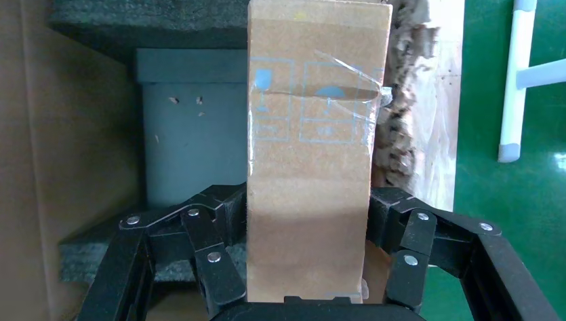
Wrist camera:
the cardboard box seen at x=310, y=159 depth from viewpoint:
0.122 metres
